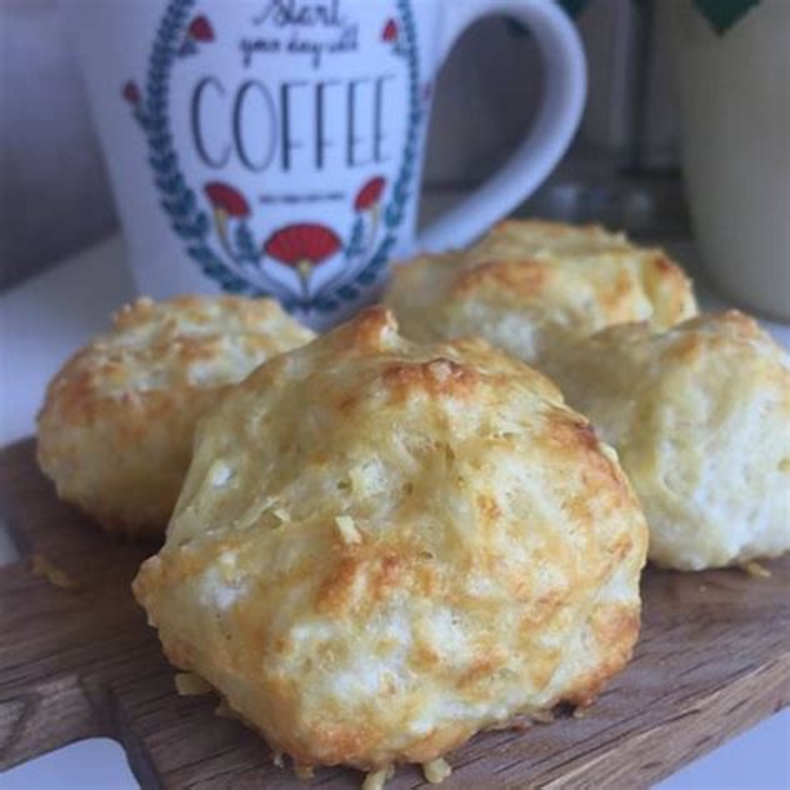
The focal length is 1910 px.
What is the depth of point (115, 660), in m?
0.276
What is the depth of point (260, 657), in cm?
25.0
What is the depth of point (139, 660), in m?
0.276
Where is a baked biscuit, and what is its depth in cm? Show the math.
Position in the image: (395, 549)
Edge pixels: (140, 574), (645, 534)
Size in pixels = sqrt((645 - 140)^2 + (574 - 534)^2) = 507 px
Actual size: about 6.8 cm
Distance from the camera = focal length * actual size / size in pixels = 1910 * 6.8 / 507 = 25.6 cm
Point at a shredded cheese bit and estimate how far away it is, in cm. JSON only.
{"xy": [50, 572], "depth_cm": 29.6}
